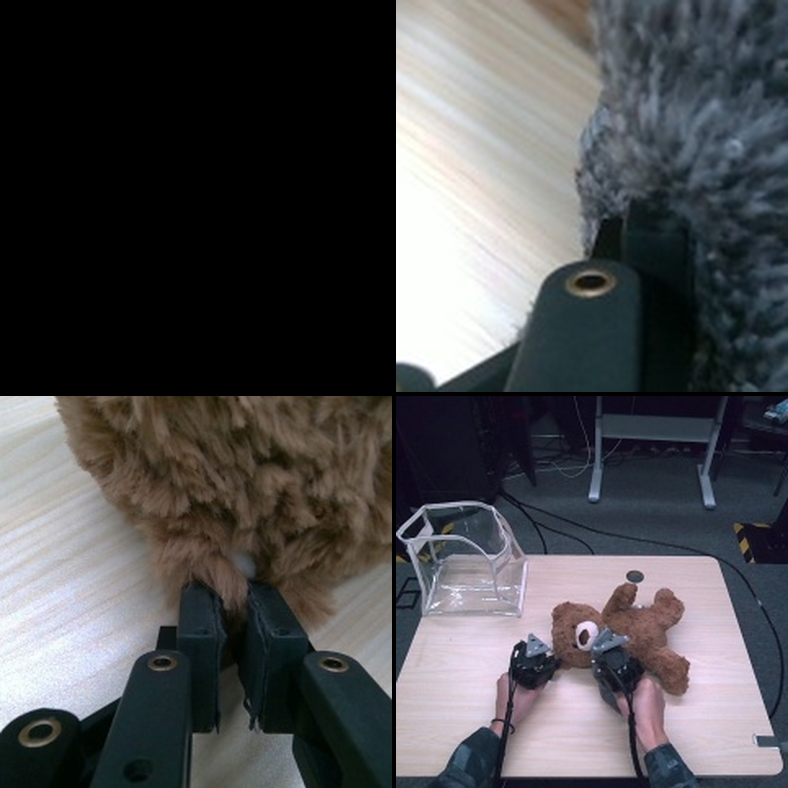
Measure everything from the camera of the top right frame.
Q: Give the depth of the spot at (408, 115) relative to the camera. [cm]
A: Roughly 15 centimetres
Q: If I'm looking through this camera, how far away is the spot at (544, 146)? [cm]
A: Roughly 15 centimetres
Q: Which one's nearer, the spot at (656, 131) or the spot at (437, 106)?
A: The spot at (656, 131)
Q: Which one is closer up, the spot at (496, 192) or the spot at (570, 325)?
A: The spot at (570, 325)
